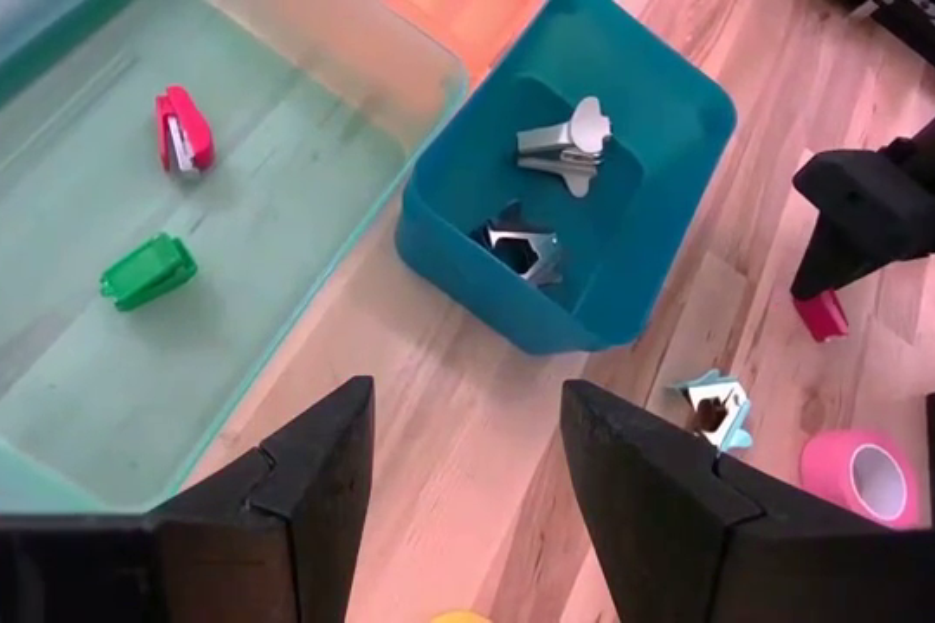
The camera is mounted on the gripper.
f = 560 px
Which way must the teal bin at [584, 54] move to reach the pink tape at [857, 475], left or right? Right.
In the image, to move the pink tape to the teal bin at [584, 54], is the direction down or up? Up.
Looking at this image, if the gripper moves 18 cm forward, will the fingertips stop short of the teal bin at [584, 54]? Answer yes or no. Yes.
